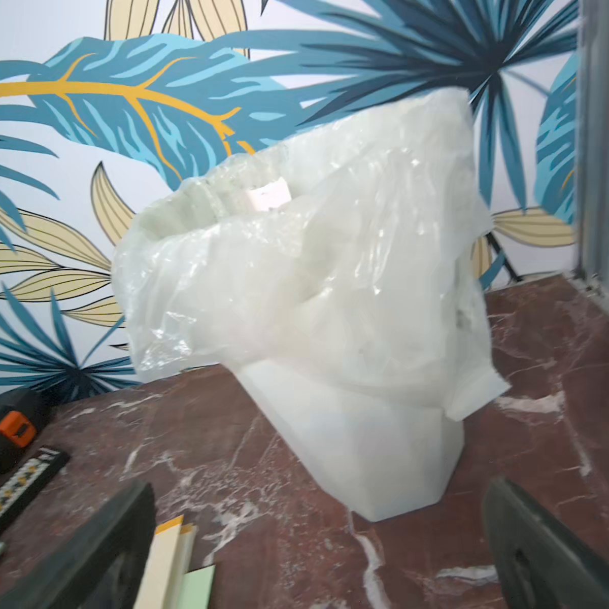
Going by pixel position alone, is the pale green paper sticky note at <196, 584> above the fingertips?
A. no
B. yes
A
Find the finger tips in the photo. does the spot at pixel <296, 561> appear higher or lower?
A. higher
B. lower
B
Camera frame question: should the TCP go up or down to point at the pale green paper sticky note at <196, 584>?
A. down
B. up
A
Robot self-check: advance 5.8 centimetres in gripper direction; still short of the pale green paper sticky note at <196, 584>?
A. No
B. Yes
B
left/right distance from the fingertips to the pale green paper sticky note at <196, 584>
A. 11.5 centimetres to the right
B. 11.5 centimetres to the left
B
